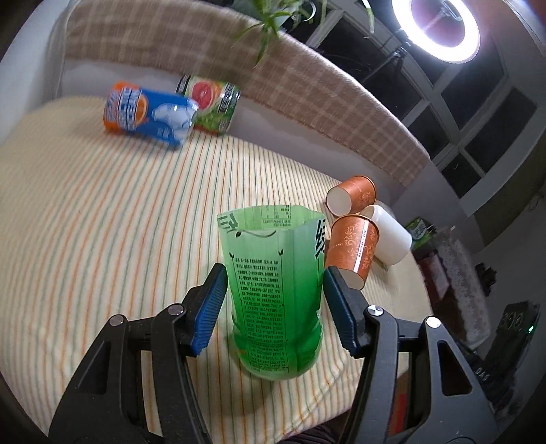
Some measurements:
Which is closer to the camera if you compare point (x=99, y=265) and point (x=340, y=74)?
For point (x=99, y=265) versus point (x=340, y=74), closer to the camera is point (x=99, y=265).
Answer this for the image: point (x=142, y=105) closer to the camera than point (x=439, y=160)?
yep
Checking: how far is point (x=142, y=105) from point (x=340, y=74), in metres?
Measured point to point, point (x=142, y=105) and point (x=340, y=74) are 0.319 meters apart.
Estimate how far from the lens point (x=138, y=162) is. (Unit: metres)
Looking through the camera, point (x=138, y=162) is about 0.202 meters away.
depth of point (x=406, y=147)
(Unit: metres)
From the lens, point (x=406, y=147) is about 0.439 meters away.
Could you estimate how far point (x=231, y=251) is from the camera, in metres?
The estimated depth of point (x=231, y=251) from the camera is 0.095 meters.
